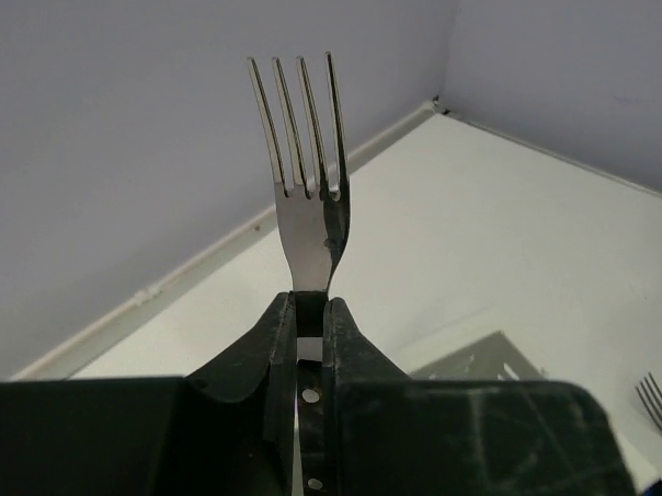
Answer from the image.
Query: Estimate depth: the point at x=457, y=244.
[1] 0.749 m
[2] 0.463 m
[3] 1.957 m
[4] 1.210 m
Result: 2
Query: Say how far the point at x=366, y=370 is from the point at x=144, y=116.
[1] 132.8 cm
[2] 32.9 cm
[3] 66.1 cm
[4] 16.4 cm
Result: 2
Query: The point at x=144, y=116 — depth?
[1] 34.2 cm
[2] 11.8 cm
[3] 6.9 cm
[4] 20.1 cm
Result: 1
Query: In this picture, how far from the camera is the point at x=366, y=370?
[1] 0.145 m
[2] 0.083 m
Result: 2
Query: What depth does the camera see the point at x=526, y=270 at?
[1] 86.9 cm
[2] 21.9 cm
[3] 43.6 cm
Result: 3
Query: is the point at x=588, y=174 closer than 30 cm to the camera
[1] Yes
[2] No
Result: 2
